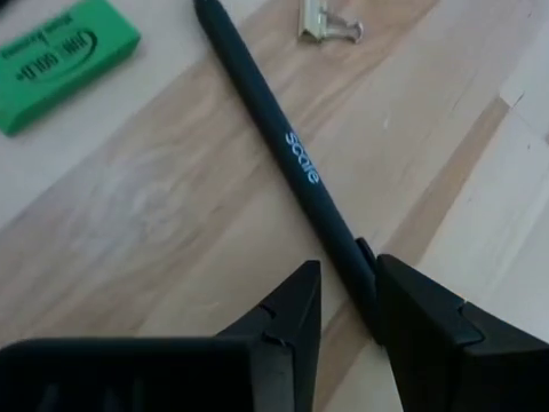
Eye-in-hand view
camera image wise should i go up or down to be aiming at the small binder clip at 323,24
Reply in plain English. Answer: The gripper should go up.
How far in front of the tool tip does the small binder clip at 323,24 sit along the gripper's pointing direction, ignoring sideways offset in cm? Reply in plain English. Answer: About 6.0 centimeters along the axis.
